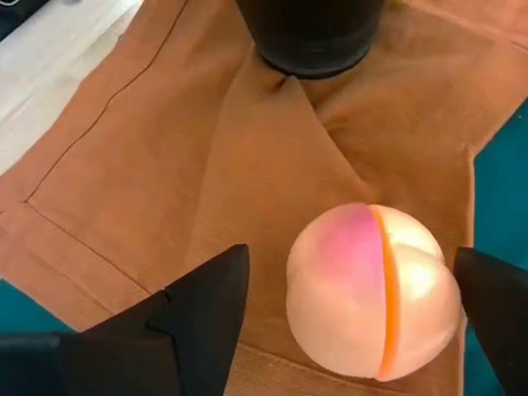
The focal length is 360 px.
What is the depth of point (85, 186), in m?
0.16
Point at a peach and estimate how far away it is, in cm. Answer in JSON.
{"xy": [374, 297], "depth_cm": 9.6}
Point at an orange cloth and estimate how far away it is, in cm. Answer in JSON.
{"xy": [200, 150], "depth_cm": 16.1}
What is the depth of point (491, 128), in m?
0.16
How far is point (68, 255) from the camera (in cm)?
14.8
